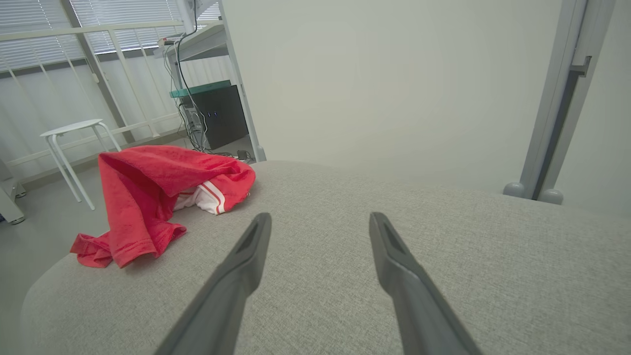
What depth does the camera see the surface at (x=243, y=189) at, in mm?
372mm
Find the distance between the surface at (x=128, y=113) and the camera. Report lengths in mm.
2596mm
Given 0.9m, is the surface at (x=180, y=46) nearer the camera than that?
No
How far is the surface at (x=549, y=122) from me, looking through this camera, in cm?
47.7cm
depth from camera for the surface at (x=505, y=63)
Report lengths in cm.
47.7cm
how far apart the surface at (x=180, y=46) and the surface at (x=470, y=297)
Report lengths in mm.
1772mm
